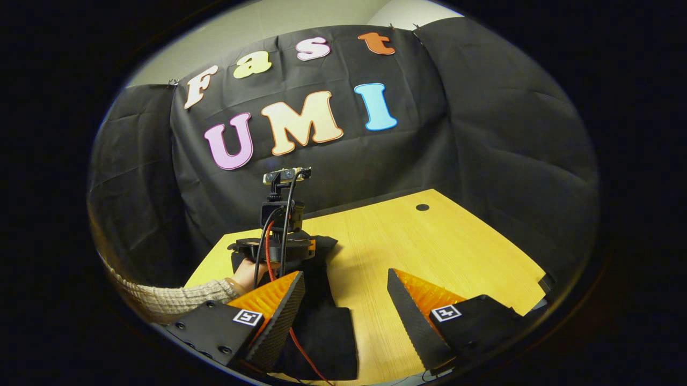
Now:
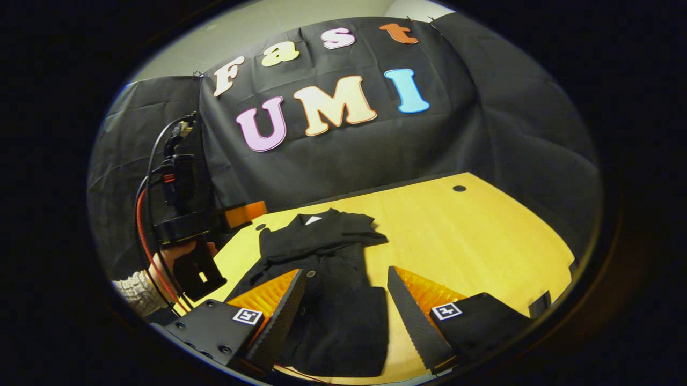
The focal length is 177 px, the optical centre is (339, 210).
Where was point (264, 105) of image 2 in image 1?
[232, 121]
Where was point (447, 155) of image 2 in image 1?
[412, 173]
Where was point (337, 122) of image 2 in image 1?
[303, 141]
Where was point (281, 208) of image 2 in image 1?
[250, 227]
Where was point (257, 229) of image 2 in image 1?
[228, 248]
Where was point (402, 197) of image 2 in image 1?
[366, 218]
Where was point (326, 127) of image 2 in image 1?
[292, 146]
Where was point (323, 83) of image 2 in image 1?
[291, 99]
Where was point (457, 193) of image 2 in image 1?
[420, 212]
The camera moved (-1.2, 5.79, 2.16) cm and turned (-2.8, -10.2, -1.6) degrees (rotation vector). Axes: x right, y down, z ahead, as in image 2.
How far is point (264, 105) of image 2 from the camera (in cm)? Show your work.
In image 1: (232, 121)
Lens distortion: too large to triangulate
Estimated depth ≈ 72.0 cm
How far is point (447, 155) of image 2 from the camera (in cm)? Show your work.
In image 1: (412, 173)
Lens distortion: too large to triangulate
Estimated depth ≈ 74.5 cm
